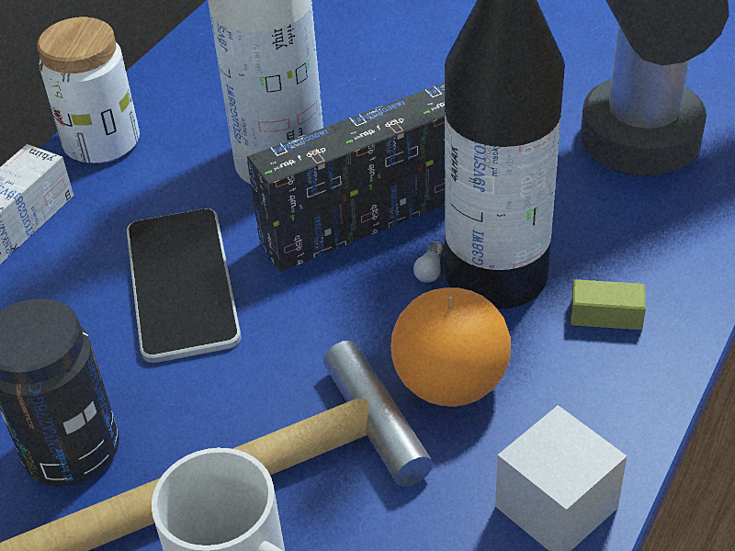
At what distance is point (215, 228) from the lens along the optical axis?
93.9 cm

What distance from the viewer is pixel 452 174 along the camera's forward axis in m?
0.813

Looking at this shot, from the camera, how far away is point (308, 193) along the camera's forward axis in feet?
2.873

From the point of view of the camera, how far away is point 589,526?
73.3 centimetres

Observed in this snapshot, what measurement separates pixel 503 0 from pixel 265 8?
0.690 ft

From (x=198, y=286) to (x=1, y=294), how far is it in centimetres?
15.1

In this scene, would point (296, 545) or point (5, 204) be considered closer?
point (296, 545)

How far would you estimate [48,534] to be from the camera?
72.8 centimetres

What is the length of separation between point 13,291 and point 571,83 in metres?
0.503

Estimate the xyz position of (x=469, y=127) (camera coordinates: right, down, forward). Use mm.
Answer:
(64, -94, 770)

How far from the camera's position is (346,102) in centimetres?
105.9

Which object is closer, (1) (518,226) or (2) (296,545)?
(2) (296,545)

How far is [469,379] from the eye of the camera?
0.771 m

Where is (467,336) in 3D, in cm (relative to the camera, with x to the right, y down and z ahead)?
(6.3, 3.9, 76.8)

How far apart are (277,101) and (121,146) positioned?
16.2 cm

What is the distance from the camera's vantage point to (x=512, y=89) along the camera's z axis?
74.2 cm

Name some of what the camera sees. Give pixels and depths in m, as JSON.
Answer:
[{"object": "block", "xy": [559, 480], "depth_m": 0.704}, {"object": "jar", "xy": [53, 394], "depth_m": 0.717}]
